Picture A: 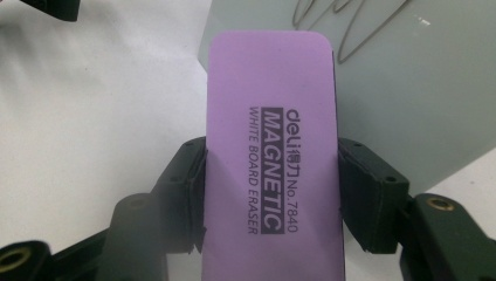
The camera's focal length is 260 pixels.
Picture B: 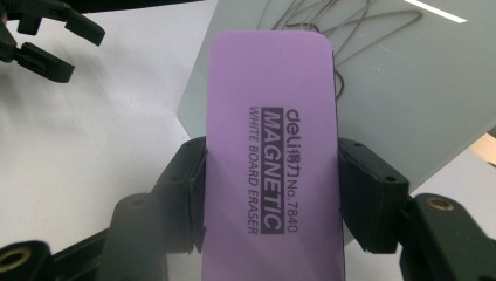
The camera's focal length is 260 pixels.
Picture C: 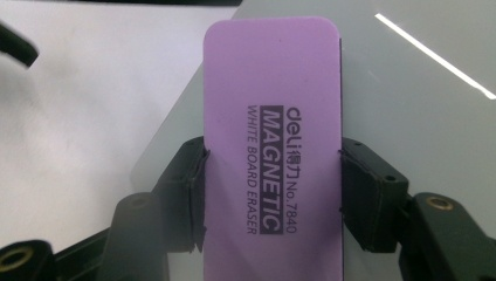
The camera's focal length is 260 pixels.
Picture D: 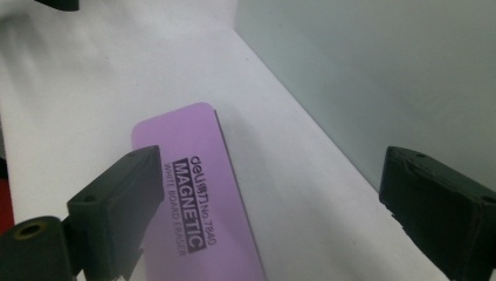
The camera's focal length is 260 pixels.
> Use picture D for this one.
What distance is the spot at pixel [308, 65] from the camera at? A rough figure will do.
16 cm
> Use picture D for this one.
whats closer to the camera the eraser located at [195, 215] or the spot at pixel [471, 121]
The spot at pixel [471, 121]
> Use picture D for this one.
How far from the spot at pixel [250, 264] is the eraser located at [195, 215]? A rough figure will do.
3 cm
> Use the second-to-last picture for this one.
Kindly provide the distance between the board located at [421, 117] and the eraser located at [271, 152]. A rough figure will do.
7 cm
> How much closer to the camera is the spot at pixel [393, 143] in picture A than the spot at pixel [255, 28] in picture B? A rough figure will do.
7 cm
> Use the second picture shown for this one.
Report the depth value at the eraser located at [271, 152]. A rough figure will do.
8 cm
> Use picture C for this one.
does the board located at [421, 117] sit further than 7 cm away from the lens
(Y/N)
Y
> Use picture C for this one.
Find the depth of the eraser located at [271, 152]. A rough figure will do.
8 cm
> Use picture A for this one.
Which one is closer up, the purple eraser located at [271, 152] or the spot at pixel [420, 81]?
The purple eraser located at [271, 152]
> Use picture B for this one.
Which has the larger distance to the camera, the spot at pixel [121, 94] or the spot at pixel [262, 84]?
The spot at pixel [121, 94]
